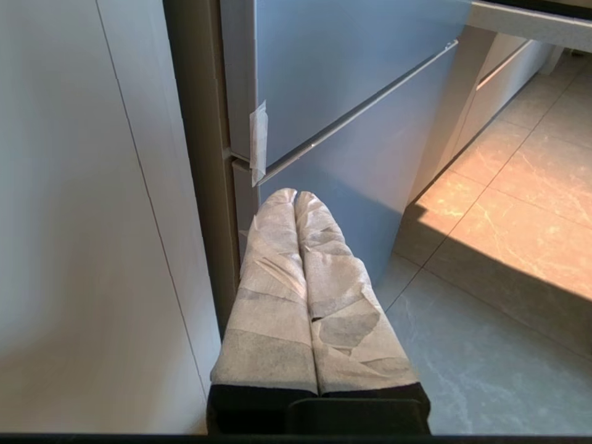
how far is the spot at (x=181, y=296) from the spot at (x=559, y=33) in real life
Answer in m. Number only. 0.82
how far is the spot at (x=499, y=97) from the spot at (x=267, y=175) in real life
Answer in m. Number only. 1.75
how far is the spot at (x=507, y=128) from the spot at (x=539, y=277) in real life
Answer in m. Number only. 0.93
What distance is the spot at (x=181, y=296) from the camera at in m? Number only. 0.61
Say which is more distant from the camera: the spot at (x=507, y=128) or the spot at (x=498, y=65). spot at (x=507, y=128)
